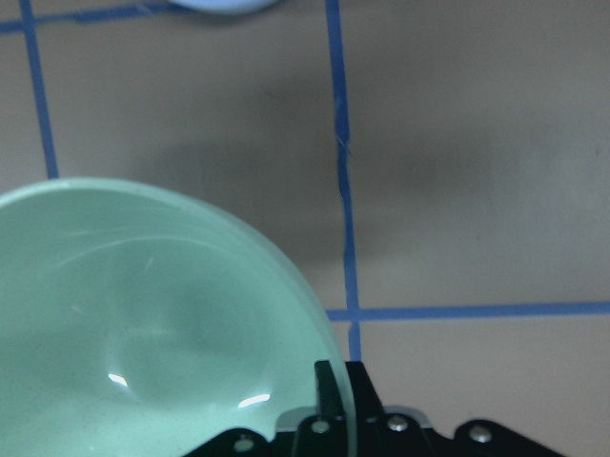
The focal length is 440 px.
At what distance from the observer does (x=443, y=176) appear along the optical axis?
33.2 cm

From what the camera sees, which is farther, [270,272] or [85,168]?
[85,168]

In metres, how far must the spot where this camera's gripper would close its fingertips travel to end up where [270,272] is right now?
0.05

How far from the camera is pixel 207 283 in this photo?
17.6cm

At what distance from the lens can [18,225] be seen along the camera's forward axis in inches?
5.61

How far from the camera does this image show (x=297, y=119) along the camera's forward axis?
337 mm

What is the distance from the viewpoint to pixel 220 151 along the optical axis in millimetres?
347

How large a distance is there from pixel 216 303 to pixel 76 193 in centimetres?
6.6

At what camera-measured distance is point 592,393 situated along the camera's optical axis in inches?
13.49

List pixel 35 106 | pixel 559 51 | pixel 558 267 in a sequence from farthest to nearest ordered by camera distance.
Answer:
pixel 35 106
pixel 558 267
pixel 559 51

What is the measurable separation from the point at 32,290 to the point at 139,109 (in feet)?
0.74

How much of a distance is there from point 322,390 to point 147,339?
83 millimetres

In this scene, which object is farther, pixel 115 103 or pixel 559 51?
pixel 115 103

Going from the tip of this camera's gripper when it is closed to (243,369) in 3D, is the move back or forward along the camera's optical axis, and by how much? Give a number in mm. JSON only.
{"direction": "forward", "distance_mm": 20}

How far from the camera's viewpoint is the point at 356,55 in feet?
1.07

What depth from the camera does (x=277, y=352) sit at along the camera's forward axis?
0.570 feet

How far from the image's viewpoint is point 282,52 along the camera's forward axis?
0.33 meters

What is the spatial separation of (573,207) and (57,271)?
0.33 meters

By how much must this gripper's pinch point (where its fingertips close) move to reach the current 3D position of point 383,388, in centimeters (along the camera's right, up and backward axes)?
(5.0, -7.3, -20.2)

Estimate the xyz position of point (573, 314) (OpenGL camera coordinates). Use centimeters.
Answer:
(20.2, -6.4, -33.6)

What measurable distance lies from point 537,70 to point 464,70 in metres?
0.05

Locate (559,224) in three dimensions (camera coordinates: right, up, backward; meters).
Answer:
(0.186, 0.004, -0.327)

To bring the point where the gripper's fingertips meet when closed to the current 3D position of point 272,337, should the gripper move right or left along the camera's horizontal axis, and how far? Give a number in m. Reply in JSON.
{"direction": "left", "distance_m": 0.026}

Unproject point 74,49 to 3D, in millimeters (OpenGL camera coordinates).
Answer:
(-184, 144, -349)

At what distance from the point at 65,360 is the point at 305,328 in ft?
0.31

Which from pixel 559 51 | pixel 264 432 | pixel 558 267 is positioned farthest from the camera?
pixel 558 267

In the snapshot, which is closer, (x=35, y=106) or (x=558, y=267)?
(x=558, y=267)
